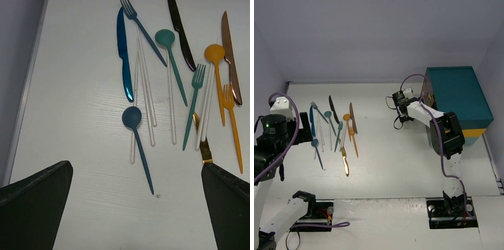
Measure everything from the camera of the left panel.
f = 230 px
Is the blue knife located at (122, 56) leftward or rightward of the gripper? Tell me briefly.
=> The answer is left.
left or right of the jaws: the gold knife located at (204, 149)
Tell me briefly.
=> Right, I think.
Robot self-check: advance 200 mm in gripper direction; still short of the blue knife located at (122, 56)? True or false?
=> true
By how much should the gripper move forward to bring its tips level with the gold knife located at (204, 149)? Tell me briefly.
=> That'd be 191 mm.
